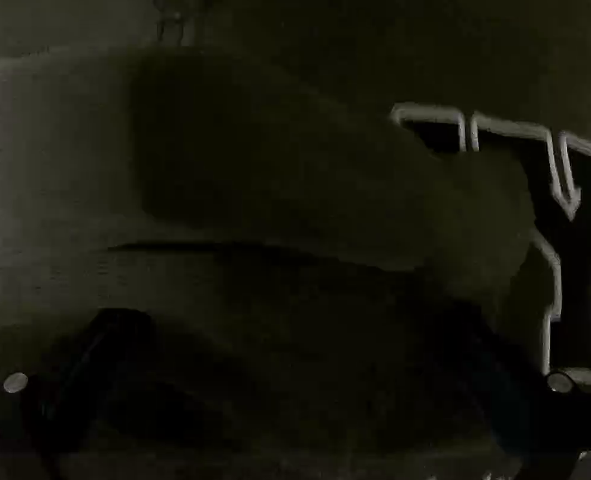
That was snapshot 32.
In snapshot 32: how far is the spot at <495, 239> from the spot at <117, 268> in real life 11.8 cm
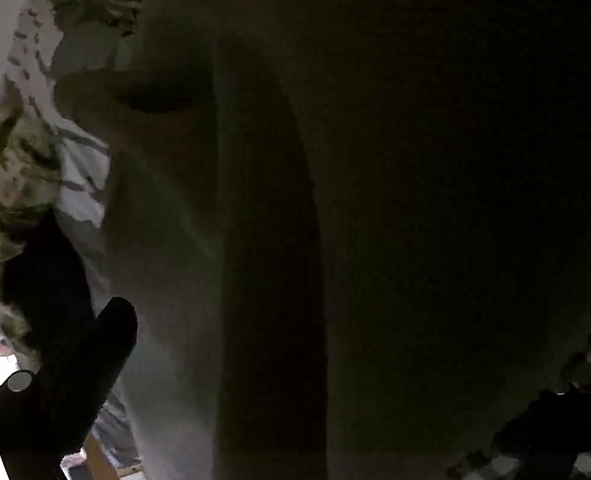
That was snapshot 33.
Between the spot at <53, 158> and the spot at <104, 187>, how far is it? 8.0 cm
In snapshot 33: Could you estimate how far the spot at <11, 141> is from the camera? 31.3 cm
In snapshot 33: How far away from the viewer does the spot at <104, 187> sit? 34.0 cm
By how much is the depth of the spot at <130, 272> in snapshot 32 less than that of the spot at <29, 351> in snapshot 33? 31.9 cm
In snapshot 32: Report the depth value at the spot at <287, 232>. 10.6 cm
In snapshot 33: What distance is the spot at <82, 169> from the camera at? 35.9 cm
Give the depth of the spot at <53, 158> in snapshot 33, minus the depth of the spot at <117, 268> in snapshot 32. 23.3 cm
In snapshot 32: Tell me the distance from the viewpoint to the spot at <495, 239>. 10.3 cm
